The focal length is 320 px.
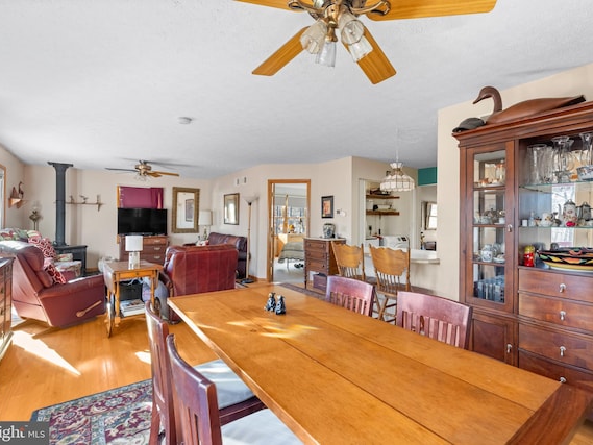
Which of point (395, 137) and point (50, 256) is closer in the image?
point (395, 137)

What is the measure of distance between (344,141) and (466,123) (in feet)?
7.35

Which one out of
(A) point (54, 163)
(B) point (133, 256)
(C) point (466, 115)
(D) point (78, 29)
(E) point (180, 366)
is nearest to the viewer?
(E) point (180, 366)

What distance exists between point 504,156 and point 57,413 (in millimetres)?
3467

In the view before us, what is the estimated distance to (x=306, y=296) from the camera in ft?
6.73

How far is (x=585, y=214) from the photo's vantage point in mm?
1998

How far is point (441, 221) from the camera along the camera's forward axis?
10.5 ft

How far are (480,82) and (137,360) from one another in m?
3.77

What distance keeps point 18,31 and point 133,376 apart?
97.6 inches

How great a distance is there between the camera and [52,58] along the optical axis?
2304 mm

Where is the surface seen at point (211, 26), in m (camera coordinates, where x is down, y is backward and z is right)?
(-1.15, -1.88, -0.50)

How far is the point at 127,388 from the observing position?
241cm

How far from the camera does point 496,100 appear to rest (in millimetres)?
2287

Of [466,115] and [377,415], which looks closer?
[377,415]

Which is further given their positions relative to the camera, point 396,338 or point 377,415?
point 396,338

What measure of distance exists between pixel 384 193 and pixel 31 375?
247 inches

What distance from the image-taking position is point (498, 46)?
1.96 meters

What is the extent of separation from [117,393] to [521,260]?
9.90 feet

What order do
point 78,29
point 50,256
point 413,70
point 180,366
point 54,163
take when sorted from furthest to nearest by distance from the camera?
point 54,163 → point 50,256 → point 413,70 → point 78,29 → point 180,366

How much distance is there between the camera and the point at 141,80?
8.63 ft

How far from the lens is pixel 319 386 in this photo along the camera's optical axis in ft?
3.16

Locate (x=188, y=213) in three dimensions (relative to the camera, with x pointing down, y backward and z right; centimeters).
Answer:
(-25, -858, -287)

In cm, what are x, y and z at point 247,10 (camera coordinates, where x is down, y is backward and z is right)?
(-115, -173, -26)
